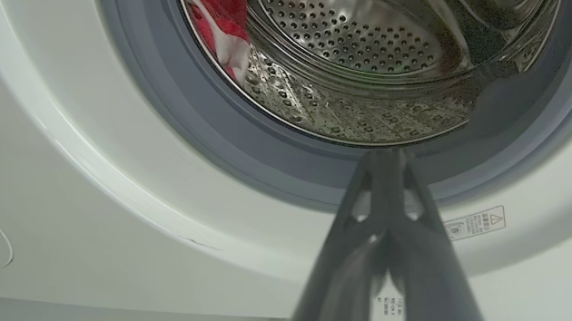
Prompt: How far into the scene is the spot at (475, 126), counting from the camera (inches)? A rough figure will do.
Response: The camera is 14 in from the spot at (475, 126).

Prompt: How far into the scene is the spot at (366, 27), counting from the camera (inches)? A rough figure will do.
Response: The camera is 26 in from the spot at (366, 27).

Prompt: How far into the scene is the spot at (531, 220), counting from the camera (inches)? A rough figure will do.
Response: The camera is 13 in from the spot at (531, 220).

